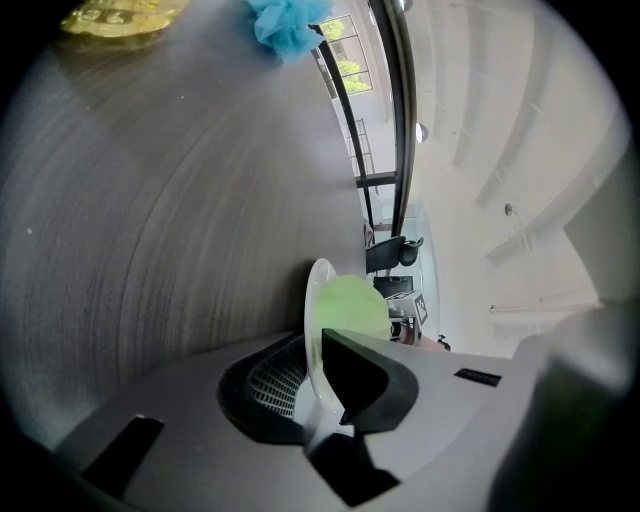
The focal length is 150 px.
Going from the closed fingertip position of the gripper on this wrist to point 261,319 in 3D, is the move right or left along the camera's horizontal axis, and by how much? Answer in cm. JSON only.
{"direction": "left", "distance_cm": 4.5}

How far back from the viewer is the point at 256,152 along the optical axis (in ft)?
0.291

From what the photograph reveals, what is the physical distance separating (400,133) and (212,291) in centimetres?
69.6

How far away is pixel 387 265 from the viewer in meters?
1.196

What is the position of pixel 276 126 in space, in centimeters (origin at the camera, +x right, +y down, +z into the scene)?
(-3.7, -11.6, 10.8)

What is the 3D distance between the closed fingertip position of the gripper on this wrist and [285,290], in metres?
0.046

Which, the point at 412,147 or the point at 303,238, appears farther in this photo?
the point at 412,147

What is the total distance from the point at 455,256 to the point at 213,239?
452.4 cm

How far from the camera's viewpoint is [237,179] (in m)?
0.076

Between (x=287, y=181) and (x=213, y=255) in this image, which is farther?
(x=287, y=181)

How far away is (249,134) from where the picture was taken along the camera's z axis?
3.20 inches

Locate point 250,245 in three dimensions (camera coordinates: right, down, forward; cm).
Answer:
(-4.1, -0.7, 8.6)

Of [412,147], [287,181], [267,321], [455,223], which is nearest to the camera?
[267,321]

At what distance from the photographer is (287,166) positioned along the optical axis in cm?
12.6

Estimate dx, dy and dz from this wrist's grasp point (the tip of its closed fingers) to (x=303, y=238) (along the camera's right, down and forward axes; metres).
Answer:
(-0.023, -0.072, 0.043)

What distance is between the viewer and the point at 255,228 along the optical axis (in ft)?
0.297

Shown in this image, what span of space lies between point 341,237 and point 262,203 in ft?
0.729

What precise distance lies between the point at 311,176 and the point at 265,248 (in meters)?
0.128

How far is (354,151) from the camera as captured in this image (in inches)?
22.31

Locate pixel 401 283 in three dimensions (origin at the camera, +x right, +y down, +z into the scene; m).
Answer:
(0.985, 0.320, 1.641)

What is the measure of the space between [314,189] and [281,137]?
0.261 ft

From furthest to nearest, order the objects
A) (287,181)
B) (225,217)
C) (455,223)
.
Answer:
(455,223), (287,181), (225,217)

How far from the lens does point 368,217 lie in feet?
3.605

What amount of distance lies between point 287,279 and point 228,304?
58 millimetres

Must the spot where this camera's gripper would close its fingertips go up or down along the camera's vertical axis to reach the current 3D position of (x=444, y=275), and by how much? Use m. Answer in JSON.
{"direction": "down", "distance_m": 0.424}

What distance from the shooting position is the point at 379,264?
3.821 feet

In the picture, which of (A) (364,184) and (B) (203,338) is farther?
(A) (364,184)
